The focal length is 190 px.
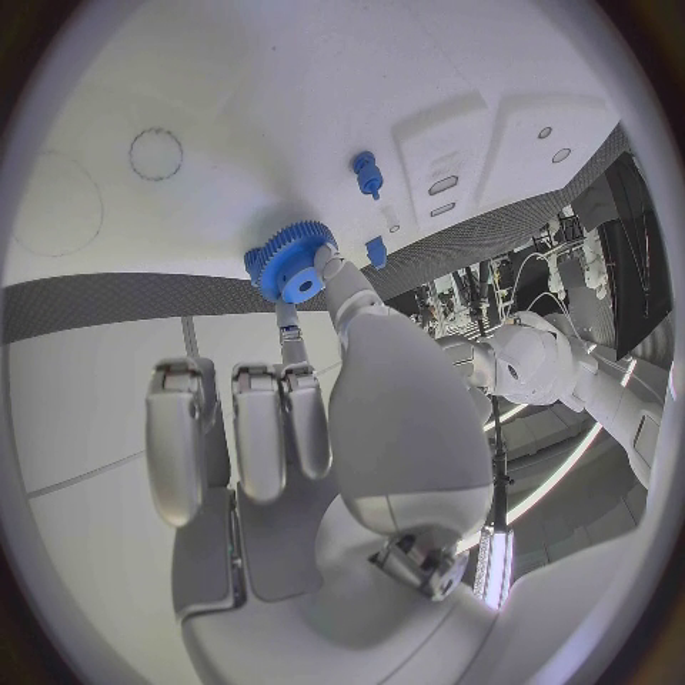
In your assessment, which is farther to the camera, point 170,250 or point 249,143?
point 170,250

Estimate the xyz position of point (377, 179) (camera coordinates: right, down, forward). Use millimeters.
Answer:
(23, -74, 92)

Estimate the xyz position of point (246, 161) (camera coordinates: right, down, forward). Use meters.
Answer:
(-0.043, -0.070, 0.071)

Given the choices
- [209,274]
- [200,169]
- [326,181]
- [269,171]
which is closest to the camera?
[200,169]

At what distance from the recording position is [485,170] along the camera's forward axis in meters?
0.102

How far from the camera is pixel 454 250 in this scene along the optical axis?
1.048 ft

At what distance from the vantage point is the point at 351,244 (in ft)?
0.646

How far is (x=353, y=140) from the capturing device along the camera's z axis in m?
0.079

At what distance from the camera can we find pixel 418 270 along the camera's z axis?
0.400 metres

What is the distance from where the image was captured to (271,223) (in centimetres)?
12.3

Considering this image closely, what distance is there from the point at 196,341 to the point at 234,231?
0.846m

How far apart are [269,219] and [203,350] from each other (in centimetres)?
85.8

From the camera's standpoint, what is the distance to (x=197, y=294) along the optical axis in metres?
0.179

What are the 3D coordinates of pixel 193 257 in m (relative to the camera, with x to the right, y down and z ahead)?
(-0.109, -0.052, 0.118)

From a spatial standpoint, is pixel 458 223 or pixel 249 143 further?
pixel 458 223

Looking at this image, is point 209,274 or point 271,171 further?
point 209,274

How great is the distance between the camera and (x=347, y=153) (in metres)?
0.086

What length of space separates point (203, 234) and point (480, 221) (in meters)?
0.324

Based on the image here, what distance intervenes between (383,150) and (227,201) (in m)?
0.092

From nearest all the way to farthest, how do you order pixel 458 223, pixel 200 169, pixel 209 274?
pixel 200 169 → pixel 209 274 → pixel 458 223

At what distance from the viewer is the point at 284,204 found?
0.111 metres

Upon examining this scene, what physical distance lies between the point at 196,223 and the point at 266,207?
0.045 meters

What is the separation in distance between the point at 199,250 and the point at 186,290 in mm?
71
